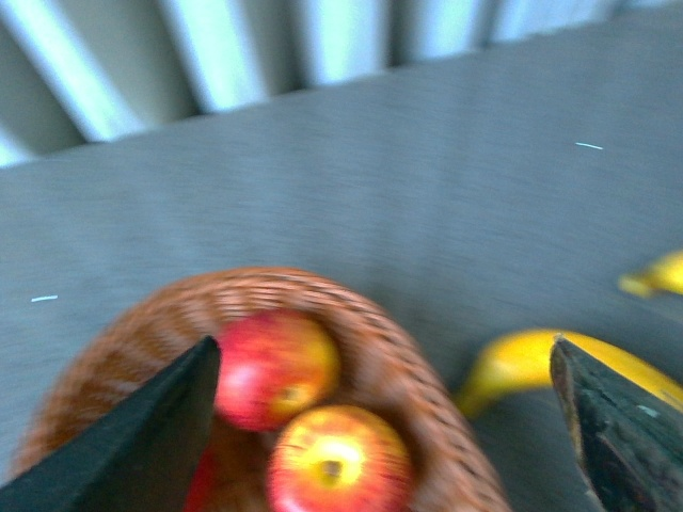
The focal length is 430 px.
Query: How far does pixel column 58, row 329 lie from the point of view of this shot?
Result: 358mm
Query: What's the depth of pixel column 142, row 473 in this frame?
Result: 70mm
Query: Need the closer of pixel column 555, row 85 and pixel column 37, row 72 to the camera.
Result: pixel column 37, row 72
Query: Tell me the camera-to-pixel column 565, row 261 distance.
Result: 367mm
